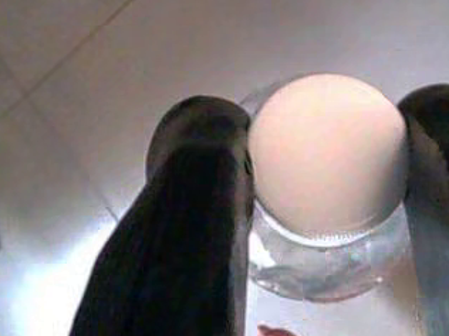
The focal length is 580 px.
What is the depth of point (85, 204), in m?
0.753
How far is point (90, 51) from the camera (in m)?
0.693
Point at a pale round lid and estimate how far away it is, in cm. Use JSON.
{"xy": [326, 136], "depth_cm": 8.8}
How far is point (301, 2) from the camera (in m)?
0.620
